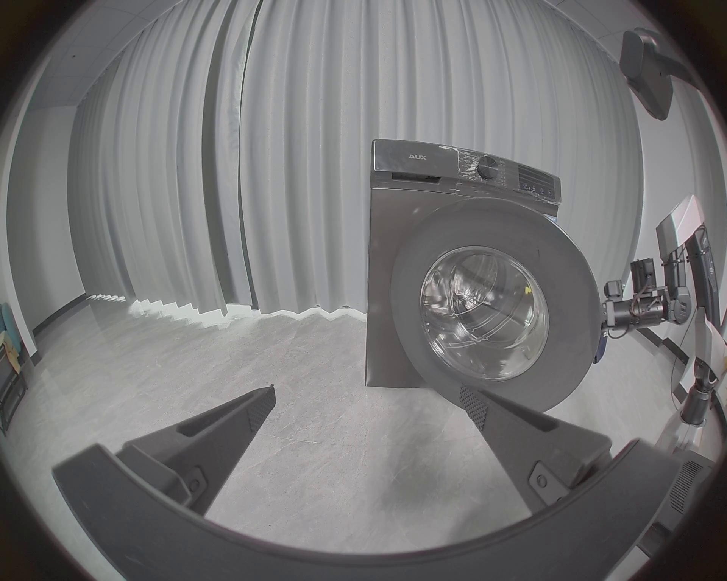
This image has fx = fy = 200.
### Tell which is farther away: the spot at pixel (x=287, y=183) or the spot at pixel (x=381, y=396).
The spot at pixel (x=287, y=183).

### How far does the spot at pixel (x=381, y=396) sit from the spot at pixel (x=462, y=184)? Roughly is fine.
76cm.

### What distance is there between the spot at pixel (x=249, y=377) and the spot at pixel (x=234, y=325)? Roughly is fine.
49cm.

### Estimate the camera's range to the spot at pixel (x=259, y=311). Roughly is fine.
123cm.

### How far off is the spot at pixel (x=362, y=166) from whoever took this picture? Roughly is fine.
89cm.

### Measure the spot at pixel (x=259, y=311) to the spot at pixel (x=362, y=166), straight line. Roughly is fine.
109cm.

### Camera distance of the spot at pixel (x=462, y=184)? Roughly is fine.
43cm.

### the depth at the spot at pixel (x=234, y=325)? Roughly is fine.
110cm.

